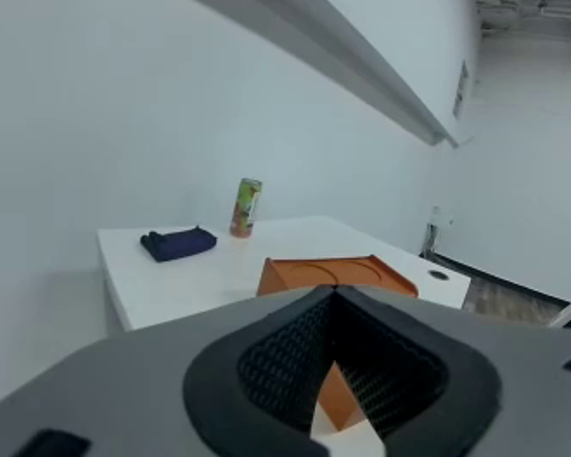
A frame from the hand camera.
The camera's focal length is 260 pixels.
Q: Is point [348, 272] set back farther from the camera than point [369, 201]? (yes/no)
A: No
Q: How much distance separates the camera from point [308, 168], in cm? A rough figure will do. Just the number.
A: 108
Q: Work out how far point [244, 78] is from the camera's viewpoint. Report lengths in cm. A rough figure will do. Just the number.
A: 71
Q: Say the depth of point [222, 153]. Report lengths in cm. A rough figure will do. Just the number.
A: 78
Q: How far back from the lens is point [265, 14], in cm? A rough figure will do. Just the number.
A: 65
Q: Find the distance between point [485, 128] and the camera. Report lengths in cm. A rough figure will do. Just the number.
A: 230
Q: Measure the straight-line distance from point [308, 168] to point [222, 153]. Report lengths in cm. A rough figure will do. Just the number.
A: 42
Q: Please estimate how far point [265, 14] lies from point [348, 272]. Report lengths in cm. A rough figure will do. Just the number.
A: 78
